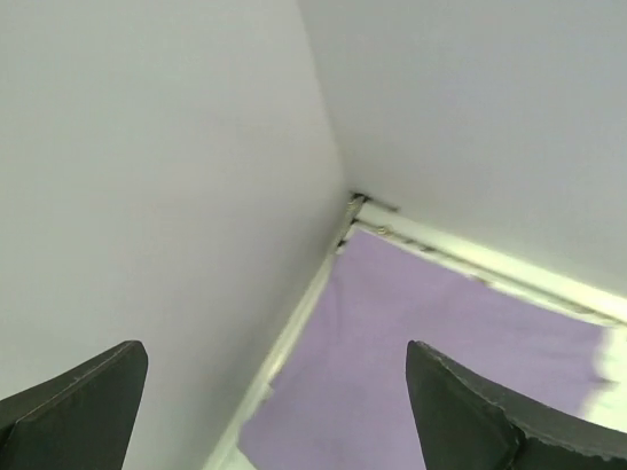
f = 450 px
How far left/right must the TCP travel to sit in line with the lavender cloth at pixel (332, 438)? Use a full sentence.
The left-right offset of the lavender cloth with respect to the end effector is 3.9 cm right.

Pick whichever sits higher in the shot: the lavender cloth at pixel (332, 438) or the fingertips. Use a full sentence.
The fingertips are higher in the shot.

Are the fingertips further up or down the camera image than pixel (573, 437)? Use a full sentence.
In the camera image, the fingertips appear further up.

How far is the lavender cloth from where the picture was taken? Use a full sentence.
In camera coordinates, the lavender cloth has a depth of 39.4 cm.

